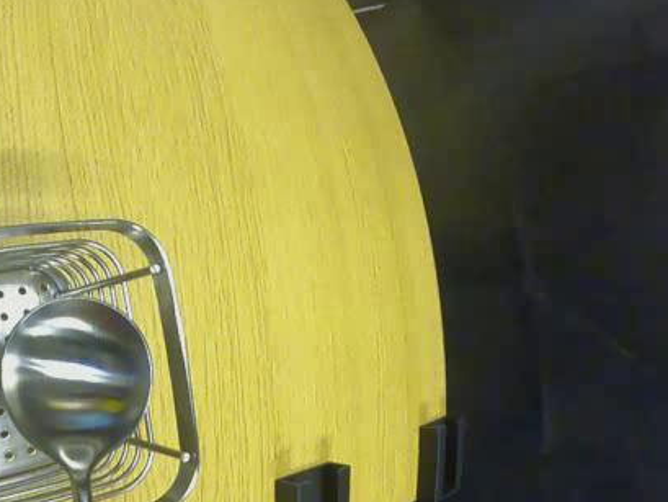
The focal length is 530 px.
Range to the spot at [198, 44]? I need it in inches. 14.6in
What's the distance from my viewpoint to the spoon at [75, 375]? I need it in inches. 4.8in
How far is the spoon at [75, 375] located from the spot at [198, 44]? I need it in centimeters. 33.1cm
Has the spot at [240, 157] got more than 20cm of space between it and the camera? Yes
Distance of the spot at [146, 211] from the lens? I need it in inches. 11.5in
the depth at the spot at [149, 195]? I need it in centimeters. 29.7cm
